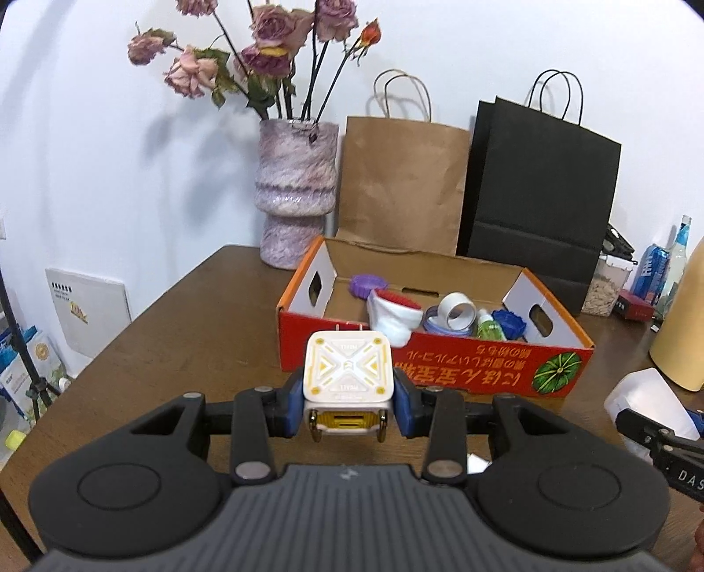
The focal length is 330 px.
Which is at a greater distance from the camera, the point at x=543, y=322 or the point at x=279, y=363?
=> The point at x=543, y=322
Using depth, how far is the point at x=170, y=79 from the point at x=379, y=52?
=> About 34.9 cm
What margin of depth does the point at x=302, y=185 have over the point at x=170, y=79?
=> About 15.2 cm
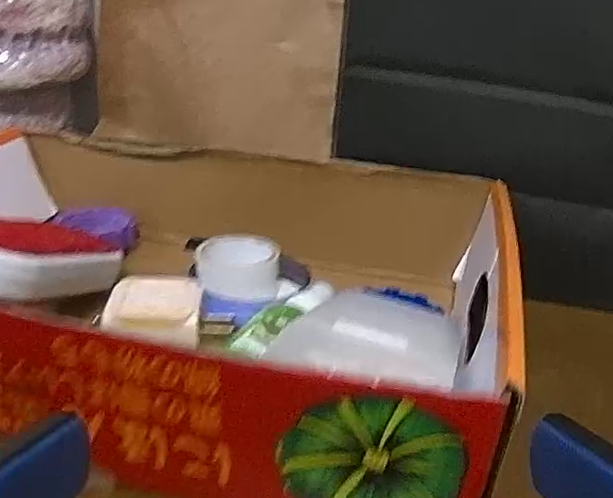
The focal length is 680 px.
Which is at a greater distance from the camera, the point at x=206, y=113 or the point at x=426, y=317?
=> The point at x=206, y=113
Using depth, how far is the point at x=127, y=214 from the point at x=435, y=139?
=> About 19.9 cm
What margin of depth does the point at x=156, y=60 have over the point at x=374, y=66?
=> About 8.6 cm
